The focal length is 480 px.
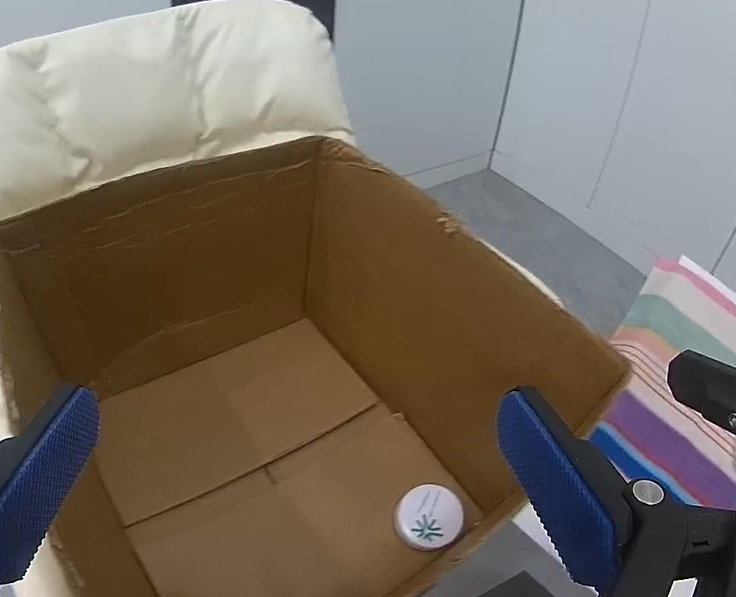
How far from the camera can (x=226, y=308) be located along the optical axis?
43.7 cm

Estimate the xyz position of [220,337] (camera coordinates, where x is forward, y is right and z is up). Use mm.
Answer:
(447, -142, -39)

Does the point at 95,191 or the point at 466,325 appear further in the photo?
the point at 466,325

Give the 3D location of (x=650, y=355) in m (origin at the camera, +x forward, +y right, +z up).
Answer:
(0.475, 0.325, -0.071)

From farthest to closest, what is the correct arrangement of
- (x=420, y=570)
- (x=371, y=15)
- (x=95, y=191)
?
(x=371, y=15) → (x=420, y=570) → (x=95, y=191)

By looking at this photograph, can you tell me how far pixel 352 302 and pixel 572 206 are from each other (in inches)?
50.87

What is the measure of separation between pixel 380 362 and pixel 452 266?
0.147 m

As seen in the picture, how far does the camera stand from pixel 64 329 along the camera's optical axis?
0.322 m

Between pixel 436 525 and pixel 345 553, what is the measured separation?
0.075 metres

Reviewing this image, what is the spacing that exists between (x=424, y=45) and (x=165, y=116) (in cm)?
91.3

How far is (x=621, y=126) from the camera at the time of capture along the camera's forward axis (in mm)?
1210

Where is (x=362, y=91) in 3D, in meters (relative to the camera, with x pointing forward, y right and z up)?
(1.113, -0.003, 0.512)

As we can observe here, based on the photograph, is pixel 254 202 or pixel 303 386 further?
pixel 303 386

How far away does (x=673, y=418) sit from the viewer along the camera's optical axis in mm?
417

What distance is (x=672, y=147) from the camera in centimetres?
110.2

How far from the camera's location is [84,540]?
17.9 cm

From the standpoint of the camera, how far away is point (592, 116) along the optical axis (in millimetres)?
1272

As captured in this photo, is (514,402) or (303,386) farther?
(303,386)

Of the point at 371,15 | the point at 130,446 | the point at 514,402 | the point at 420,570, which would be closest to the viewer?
the point at 514,402

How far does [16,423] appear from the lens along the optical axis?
156mm

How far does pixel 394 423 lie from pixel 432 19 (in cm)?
107.9

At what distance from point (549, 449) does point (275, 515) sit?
319 millimetres

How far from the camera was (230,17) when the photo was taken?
454 millimetres
